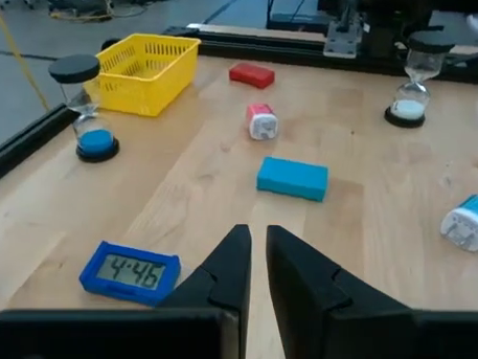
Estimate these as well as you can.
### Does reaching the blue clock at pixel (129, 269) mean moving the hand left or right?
Left for the blue clock at pixel (129, 269).

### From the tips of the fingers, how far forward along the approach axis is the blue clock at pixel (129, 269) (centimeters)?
Around 10.6 cm to go.

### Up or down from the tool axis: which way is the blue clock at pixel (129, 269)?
It's down.

